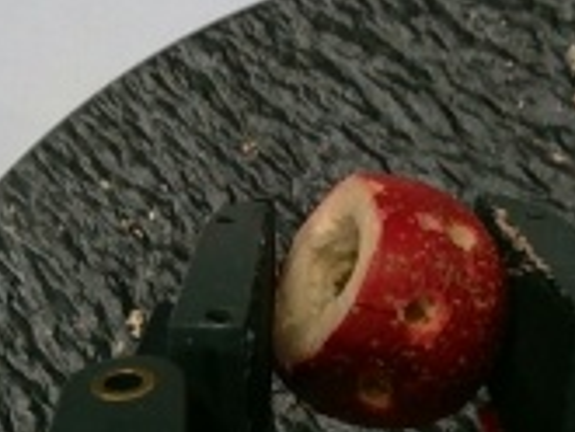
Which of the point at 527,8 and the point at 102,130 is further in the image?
the point at 102,130

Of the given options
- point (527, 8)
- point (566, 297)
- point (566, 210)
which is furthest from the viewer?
point (527, 8)

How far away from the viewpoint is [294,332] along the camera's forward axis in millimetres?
87

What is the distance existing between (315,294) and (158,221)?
0.310 feet

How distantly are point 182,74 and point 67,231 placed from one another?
0.047 m

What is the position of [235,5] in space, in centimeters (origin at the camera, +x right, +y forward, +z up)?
(-1.6, 23.7, 6.6)

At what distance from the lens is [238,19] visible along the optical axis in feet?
0.611

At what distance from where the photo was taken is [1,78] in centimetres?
27.2

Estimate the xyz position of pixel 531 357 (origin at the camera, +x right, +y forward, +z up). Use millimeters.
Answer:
(26, 79, -15)

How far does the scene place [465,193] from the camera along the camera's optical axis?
0.145 meters

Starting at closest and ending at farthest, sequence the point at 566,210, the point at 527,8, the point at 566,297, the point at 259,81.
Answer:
1. the point at 566,297
2. the point at 566,210
3. the point at 527,8
4. the point at 259,81

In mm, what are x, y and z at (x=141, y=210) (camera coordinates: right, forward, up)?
(-34, 178, 1)

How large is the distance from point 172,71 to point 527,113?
0.289 feet

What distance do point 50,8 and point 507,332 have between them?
24.5cm

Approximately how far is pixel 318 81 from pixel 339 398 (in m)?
0.103

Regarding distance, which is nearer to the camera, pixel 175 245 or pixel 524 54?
pixel 524 54

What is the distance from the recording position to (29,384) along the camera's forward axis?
16.5cm

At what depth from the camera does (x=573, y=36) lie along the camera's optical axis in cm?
14.5

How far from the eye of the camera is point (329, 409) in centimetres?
8.5

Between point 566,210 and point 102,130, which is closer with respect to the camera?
point 566,210

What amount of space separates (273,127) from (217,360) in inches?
4.21

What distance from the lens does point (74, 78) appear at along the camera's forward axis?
0.830ft

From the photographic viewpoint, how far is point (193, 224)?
0.563ft
